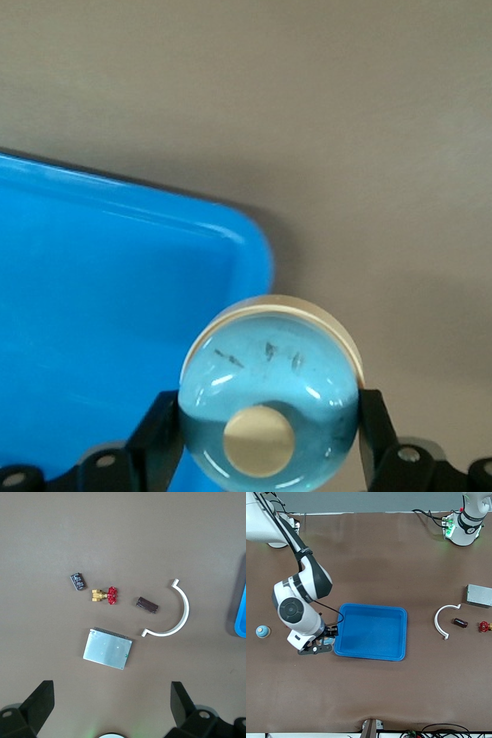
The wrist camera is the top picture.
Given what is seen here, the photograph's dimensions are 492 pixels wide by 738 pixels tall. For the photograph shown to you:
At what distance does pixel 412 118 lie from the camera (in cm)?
26.2

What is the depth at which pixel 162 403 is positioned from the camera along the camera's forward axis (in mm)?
148

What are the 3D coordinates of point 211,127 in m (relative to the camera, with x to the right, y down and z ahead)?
(-0.020, -0.072, 0.284)

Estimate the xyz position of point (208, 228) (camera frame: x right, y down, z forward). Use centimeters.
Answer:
(-2.1, -1.0, 26.2)

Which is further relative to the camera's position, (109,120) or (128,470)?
(109,120)

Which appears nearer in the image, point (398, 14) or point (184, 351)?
point (398, 14)

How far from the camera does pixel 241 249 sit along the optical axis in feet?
0.857

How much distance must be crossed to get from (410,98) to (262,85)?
0.290 ft

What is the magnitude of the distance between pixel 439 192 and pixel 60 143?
23.7cm

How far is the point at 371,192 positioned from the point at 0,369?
277 mm

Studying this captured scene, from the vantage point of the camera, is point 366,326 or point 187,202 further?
point 366,326

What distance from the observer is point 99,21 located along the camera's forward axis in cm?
28.5

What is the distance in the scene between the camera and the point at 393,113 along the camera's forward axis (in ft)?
0.865

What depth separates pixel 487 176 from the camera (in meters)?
0.259

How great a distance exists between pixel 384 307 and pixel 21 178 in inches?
9.03

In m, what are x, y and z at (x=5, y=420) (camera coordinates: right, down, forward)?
(-0.167, 0.122, 0.341)

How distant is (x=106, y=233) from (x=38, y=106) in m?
0.090

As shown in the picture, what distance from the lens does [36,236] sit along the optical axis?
312 mm

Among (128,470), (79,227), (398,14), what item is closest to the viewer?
(128,470)

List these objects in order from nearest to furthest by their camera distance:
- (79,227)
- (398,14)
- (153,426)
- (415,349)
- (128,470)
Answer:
(128,470), (153,426), (398,14), (415,349), (79,227)

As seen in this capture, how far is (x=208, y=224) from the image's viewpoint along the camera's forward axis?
0.857ft

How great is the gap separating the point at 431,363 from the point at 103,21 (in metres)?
0.294

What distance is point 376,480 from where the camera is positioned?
3.92 inches
